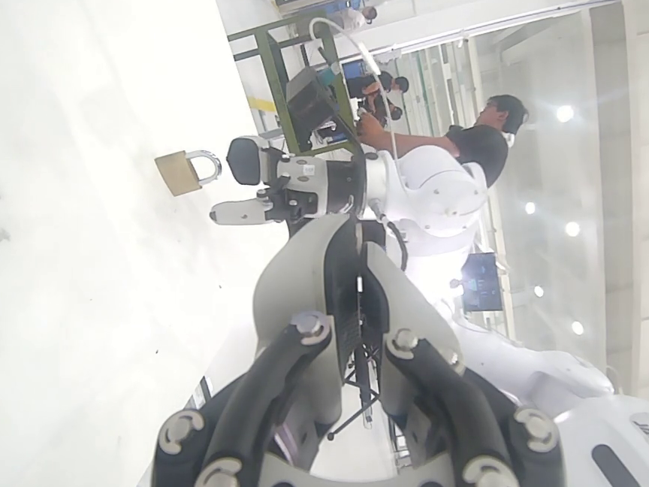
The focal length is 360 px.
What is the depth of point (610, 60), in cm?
338.1
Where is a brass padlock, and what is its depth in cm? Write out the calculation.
Position in the image: (176, 170)
Edges: (184, 151), (195, 190)
Apparent span = √((195 - 184)² + (190 - 151)²) = 41 px
True span ≈ 4.2 cm
Depth = focal length × true span / apparent span = 360 × 4.2 / 41 = 36.9 cm
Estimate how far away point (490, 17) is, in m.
3.206
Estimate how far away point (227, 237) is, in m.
0.508
